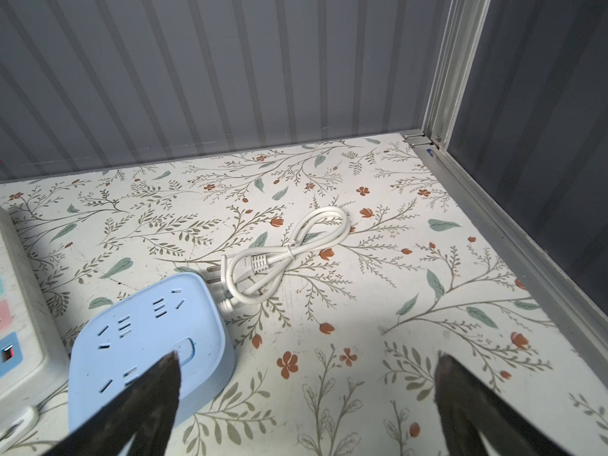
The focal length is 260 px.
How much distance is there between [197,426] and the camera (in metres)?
0.174

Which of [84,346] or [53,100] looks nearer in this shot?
[84,346]

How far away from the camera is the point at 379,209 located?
11.90 inches

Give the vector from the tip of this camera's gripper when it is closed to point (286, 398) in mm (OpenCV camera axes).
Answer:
(-13, 62, 85)

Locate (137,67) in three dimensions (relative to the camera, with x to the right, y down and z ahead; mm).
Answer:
(-242, -219, 372)

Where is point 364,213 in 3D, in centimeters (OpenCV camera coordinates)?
(7.1, -1.7, 30.0)

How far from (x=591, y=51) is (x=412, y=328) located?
28.4 centimetres

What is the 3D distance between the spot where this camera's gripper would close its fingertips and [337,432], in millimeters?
103

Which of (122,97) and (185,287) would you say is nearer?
(185,287)

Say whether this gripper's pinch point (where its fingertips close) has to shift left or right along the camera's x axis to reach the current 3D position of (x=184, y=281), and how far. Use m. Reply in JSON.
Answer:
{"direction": "left", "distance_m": 0.101}

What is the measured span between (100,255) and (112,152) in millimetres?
249

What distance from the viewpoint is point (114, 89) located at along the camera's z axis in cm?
38.8

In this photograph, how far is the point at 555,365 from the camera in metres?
0.178

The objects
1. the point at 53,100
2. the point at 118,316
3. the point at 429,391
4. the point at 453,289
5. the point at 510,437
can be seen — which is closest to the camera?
the point at 510,437

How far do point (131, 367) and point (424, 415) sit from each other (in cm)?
19.5

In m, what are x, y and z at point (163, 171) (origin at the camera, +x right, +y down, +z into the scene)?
(-0.220, -0.083, 0.404)

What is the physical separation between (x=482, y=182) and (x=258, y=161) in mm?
342

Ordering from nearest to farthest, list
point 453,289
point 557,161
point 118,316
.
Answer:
point 118,316 → point 453,289 → point 557,161

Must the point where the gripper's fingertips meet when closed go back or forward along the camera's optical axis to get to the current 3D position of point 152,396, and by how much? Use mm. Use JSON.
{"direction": "back", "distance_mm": 19}

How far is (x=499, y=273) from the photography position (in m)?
0.230

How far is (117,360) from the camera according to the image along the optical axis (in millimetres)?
178

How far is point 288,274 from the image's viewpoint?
0.826 feet

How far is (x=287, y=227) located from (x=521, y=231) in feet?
0.952

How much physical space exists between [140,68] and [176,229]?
0.802 feet

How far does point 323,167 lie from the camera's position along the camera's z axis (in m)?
0.373

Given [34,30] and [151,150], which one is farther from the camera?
[151,150]

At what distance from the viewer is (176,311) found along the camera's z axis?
0.656 ft
